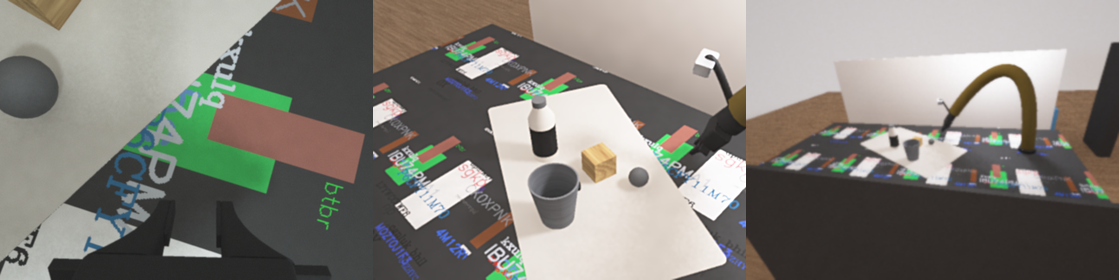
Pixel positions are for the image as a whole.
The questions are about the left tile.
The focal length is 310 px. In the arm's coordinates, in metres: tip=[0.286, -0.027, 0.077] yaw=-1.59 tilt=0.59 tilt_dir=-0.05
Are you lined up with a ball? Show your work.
Ball: pixel (23, 87)
Where the gripper would land: (197, 204)
Gap right in the picture: about -0.102 m
Gap up in the picture: about 0.067 m
Picture right, in the arm's axes = (cos(yaw), sin(yaw)) = (cos(-1.59), sin(-1.59)) = (-0.019, -1.000)
Picture up, in the arm's axes = (-sin(yaw), cos(yaw)) = (1.000, -0.019)
Move = gap right * picture right + gap up * picture up = -0.102 * (-0.019, -1.000) + 0.067 * (1.000, -0.019) = (0.069, 0.101) m
Target = tip + move = (0.286, -0.027) + (0.069, 0.101) = (0.355, 0.074) m
Distance to move = sqrt(0.069^2 + 0.101^2) = 0.122 m
Lined up (within 0.02 m)? 0.122 >= 0.02, so no
